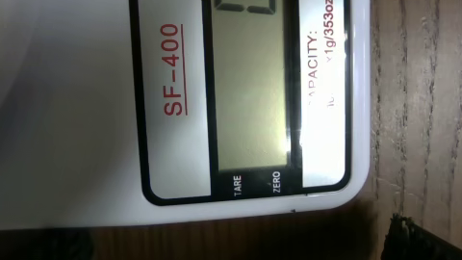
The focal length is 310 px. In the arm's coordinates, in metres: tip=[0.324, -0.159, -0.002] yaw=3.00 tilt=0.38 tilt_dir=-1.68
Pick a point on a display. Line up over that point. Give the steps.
Display: pixel (253, 69)
Going straight down, the gripper lands at: (238, 228)
Error right in the picture ≈ 0.004 m
Error up in the picture ≈ 0.050 m
Picture right, in the arm's axes = (cos(yaw), sin(yaw)) = (cos(3.00), sin(3.00)) = (-0.990, 0.141)
Picture up, in the arm's axes = (-sin(yaw), cos(yaw)) = (-0.141, -0.990)
Move = error right * picture right + error up * picture up = 0.004 * (-0.990, 0.141) + 0.050 * (-0.141, -0.990) = (-0.011, -0.049) m
Goal = tip + move = (0.324, -0.159) + (-0.011, -0.049) = (0.313, -0.208) m
Length of the move = sqrt((-0.011)^2 + (-0.049)^2) = 0.050 m
Lined up already (within 0.02 m)? 0.050 >= 0.02, so no
